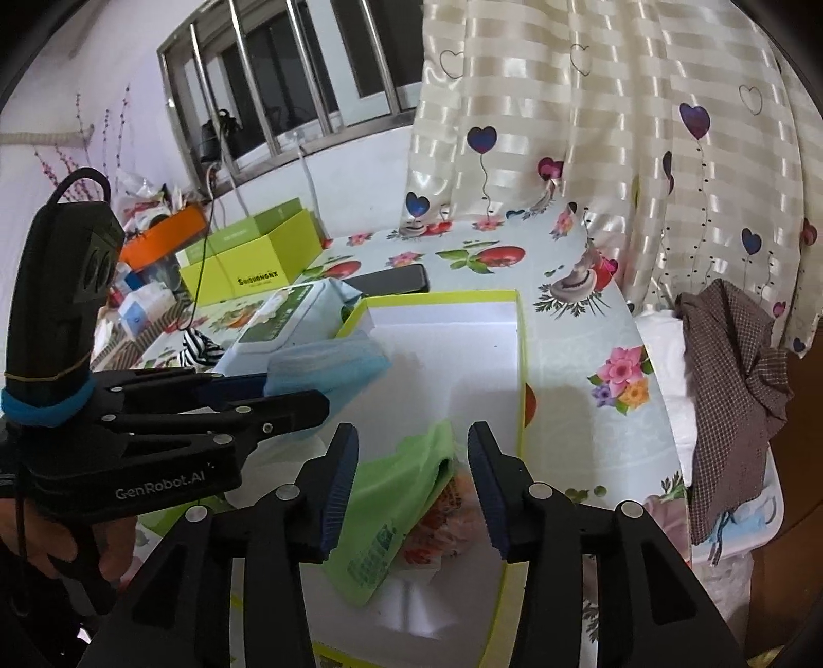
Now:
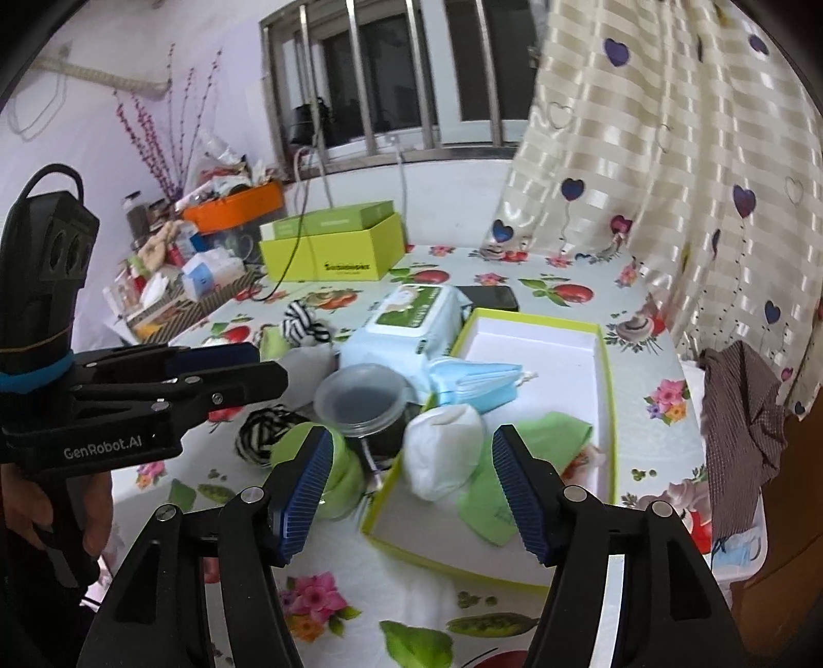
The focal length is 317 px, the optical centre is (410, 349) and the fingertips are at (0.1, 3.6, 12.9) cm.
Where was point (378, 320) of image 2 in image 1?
[242, 337]
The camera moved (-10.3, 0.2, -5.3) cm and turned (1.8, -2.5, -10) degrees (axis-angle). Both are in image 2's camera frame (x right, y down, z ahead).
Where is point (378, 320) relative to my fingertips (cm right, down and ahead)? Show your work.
Same point in image 1: (242, 337)
Lens distortion: too large to triangulate
Depth by eye ≈ 31.3 cm
Right of the camera = (x - centre x) × depth / focal length = (378 - 410) × 31.3 / 317 = -3.2 cm
Down from the camera = (y - centre y) × depth / focal length = (320 - 349) × 31.3 / 317 = -2.9 cm
From the fingertips = (right, down, depth) - fingertips = (-3.2, -2.9, 31.3) - (0.1, 3.6, 12.9) = (-3.3, -6.5, 18.4) cm
Between the fingers? no
